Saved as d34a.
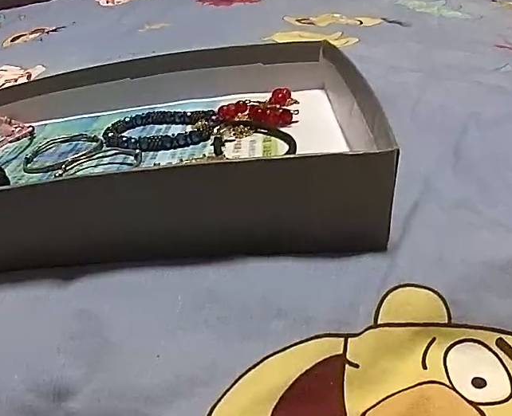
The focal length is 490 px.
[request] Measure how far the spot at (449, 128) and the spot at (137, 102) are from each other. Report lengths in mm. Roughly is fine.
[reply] 201
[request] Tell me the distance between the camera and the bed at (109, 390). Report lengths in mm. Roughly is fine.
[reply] 125
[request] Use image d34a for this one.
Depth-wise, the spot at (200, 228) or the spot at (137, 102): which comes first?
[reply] spot at (200, 228)
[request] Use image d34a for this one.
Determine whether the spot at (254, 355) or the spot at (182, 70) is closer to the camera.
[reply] spot at (254, 355)
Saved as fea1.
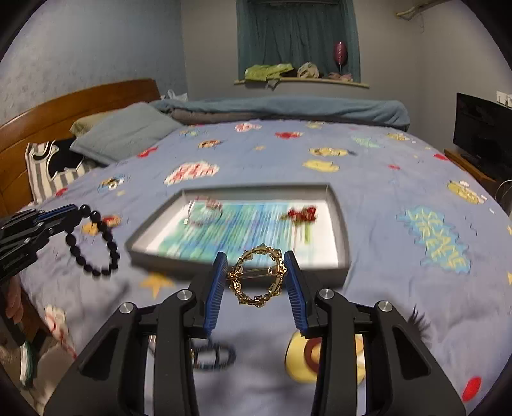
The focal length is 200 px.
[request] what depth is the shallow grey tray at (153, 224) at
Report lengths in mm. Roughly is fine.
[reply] 309
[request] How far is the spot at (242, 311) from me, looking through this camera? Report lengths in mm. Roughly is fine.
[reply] 185
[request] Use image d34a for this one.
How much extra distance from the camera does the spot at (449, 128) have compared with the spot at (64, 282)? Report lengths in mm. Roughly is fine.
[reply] 104
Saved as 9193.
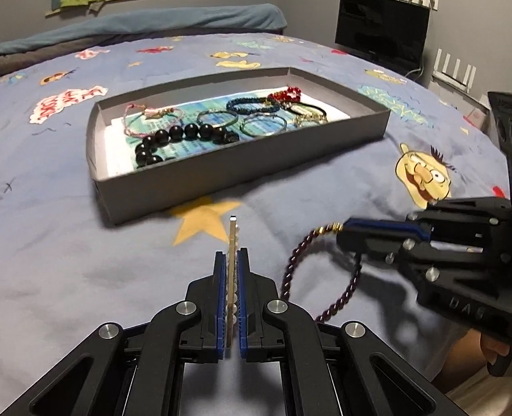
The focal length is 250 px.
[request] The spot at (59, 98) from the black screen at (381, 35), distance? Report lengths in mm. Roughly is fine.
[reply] 1718
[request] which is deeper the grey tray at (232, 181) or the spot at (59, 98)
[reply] spot at (59, 98)
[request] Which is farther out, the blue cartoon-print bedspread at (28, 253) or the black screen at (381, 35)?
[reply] black screen
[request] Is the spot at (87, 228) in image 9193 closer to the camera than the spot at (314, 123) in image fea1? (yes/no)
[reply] yes
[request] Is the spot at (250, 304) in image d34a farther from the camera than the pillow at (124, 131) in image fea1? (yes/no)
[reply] no
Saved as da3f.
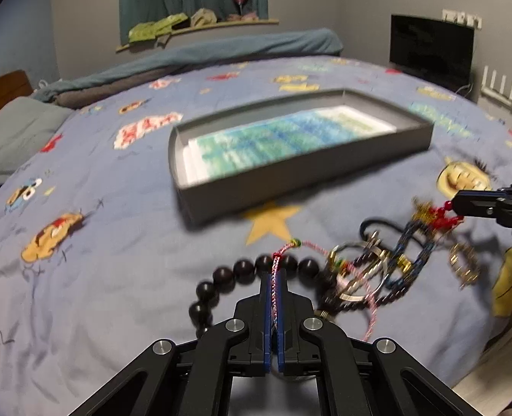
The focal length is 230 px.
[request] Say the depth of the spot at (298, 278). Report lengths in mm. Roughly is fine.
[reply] 151
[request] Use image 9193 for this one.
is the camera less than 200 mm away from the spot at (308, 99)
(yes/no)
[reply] no
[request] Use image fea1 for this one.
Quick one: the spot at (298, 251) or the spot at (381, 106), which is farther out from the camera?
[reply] spot at (381, 106)
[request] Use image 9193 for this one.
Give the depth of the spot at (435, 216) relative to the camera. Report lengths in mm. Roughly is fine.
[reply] 134
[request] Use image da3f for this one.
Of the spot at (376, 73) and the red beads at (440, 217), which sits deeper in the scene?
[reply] spot at (376, 73)
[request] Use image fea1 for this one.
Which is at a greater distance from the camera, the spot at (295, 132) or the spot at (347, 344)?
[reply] spot at (295, 132)
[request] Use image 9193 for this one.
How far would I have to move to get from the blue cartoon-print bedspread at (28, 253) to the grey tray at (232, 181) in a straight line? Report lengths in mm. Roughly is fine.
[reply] 152
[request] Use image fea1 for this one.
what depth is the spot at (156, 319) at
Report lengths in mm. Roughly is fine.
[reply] 63
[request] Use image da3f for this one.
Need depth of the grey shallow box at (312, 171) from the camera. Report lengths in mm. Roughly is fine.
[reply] 190
